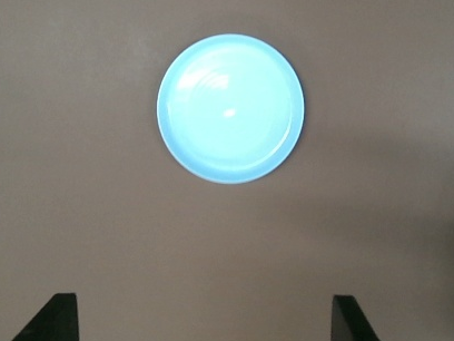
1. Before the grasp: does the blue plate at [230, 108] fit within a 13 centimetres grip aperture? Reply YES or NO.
NO
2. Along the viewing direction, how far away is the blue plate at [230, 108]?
Around 55.5 centimetres
